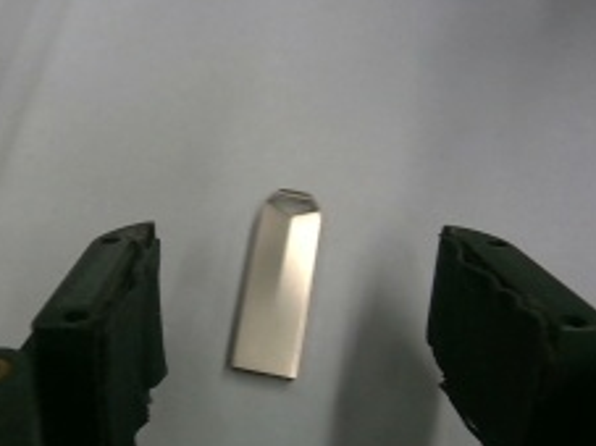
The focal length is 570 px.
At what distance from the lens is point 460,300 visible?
0.293 feet

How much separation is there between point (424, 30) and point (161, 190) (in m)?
0.077

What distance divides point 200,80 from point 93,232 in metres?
0.045

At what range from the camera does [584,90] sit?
145 mm

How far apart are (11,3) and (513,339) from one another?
0.445 feet

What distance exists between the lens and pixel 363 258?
4.76 inches

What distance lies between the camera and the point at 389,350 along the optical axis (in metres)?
0.114

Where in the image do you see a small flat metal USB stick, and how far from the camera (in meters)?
(276, 282), 0.116 meters

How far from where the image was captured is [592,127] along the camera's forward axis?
5.53 inches

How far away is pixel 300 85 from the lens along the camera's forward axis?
137 mm

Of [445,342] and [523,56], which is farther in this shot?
[523,56]

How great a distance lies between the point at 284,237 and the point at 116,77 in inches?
2.20

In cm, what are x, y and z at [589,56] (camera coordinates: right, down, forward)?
(7.1, -4.1, 14.9)

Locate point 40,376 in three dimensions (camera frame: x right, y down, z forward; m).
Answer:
(-0.031, 0.018, 0.065)

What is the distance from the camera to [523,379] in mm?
74

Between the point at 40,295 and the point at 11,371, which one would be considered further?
the point at 40,295

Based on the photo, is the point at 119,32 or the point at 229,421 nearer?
the point at 229,421

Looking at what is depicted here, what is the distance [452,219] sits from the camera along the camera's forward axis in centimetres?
12.7
